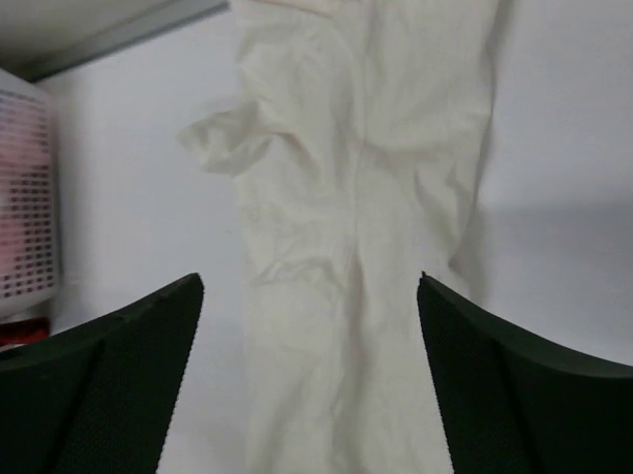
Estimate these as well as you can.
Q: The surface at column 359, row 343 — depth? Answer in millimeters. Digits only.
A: 335
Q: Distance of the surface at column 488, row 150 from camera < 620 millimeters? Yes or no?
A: Yes.
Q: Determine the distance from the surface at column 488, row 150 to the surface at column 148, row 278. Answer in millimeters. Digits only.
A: 381
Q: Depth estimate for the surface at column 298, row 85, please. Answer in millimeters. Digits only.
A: 349
